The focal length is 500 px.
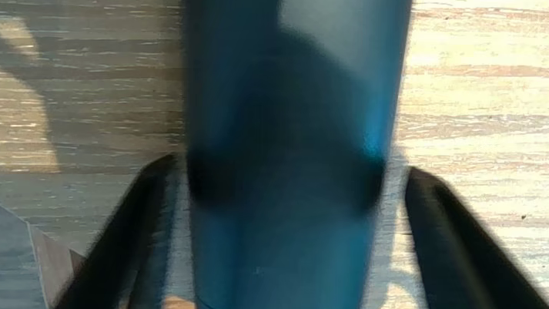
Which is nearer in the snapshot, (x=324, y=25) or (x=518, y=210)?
(x=324, y=25)

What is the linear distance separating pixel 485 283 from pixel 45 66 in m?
0.108

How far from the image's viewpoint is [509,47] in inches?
5.07

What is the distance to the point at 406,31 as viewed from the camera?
0.380 ft

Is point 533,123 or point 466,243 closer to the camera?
point 466,243

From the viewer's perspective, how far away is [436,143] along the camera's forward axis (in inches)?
5.39

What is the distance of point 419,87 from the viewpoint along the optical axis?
0.427ft

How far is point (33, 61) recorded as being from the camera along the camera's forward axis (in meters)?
0.118

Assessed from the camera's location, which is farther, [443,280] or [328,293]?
[328,293]

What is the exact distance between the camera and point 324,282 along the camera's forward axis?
0.126 metres

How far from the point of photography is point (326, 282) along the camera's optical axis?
0.414 ft

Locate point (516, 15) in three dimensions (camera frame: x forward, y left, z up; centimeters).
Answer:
(12.6, -5.8, 3.3)

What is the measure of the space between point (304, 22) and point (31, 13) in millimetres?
63

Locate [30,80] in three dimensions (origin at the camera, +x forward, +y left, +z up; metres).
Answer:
(0.120, 0.059, 0.018)

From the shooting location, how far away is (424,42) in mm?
126

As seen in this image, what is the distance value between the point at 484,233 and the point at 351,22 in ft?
0.170

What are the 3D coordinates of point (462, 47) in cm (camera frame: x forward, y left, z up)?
(12.7, -4.6, 2.6)

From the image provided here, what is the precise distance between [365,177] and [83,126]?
0.234 feet

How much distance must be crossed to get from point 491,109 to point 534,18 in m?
0.023

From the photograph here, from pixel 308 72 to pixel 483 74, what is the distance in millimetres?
53

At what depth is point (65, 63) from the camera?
11.9cm
